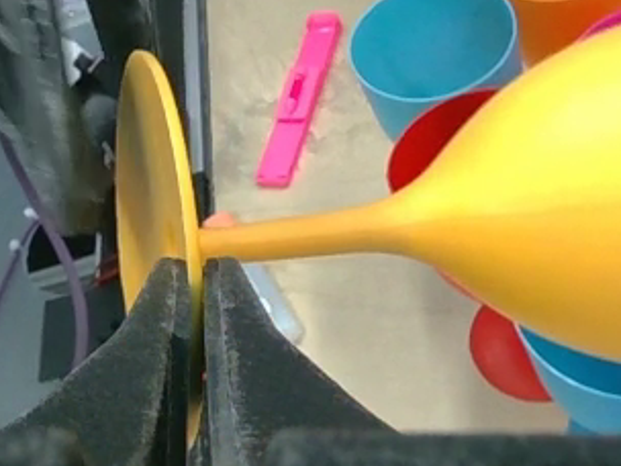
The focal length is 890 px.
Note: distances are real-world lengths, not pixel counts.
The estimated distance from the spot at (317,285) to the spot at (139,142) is 42.5 cm.
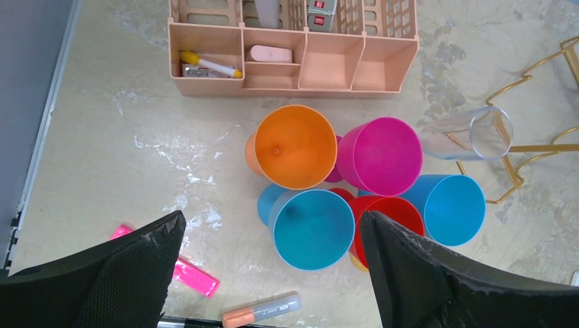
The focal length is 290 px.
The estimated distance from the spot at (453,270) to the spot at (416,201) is 27.9 cm.
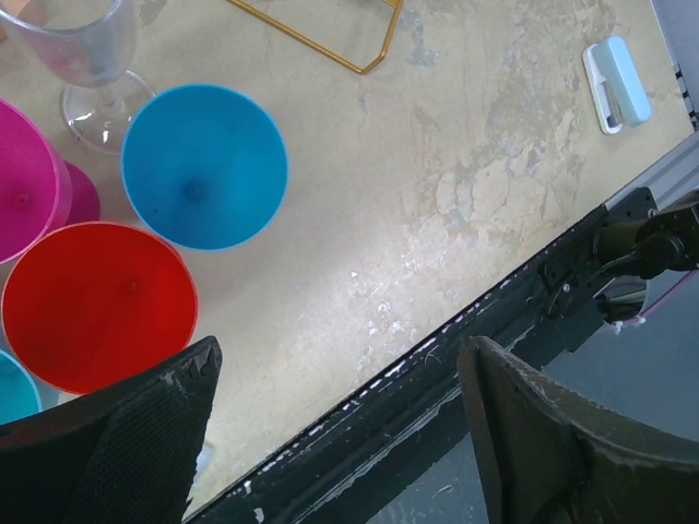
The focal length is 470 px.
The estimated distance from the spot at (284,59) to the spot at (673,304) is 57.0 cm.
